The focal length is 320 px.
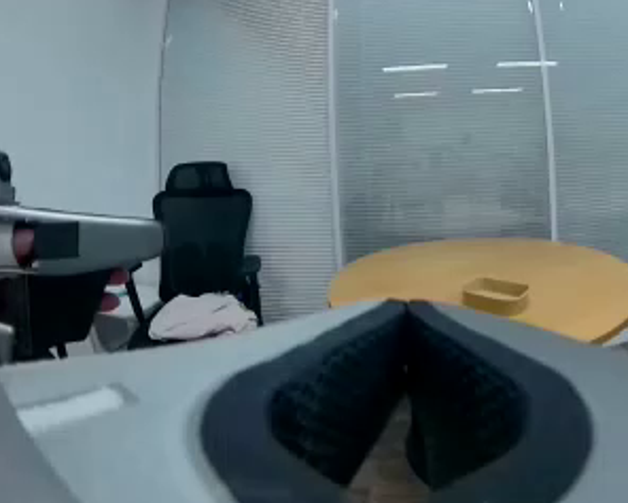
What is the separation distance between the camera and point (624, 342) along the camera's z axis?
133.8cm

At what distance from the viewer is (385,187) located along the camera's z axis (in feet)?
4.942

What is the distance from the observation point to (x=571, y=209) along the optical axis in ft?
4.090

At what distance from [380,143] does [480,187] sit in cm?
53.6

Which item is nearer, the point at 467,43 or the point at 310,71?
the point at 467,43

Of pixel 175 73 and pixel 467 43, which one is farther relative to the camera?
pixel 175 73

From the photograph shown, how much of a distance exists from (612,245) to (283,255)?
5.692 feet

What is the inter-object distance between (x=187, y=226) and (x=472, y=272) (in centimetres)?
135.0

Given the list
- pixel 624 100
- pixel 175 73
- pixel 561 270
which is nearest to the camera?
pixel 561 270

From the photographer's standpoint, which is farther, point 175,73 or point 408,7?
point 175,73

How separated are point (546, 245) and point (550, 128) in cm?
58.9

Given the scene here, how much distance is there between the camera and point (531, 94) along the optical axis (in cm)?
114.9

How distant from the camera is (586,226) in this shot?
1246 millimetres

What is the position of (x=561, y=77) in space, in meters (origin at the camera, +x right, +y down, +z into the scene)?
(1.172, -0.783, 1.068)

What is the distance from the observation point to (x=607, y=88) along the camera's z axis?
3.273 ft

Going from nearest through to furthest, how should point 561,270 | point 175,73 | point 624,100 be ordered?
1. point 561,270
2. point 624,100
3. point 175,73

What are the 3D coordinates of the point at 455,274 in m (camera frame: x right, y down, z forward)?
(0.449, 0.095, 1.006)

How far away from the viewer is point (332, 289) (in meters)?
1.045

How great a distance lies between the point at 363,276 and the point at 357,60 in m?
1.035

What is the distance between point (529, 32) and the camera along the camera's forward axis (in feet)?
3.452

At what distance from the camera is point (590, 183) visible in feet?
3.864

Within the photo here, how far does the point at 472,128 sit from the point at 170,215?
5.140 ft

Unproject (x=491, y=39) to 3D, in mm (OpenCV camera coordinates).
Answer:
(817, -988, 1128)
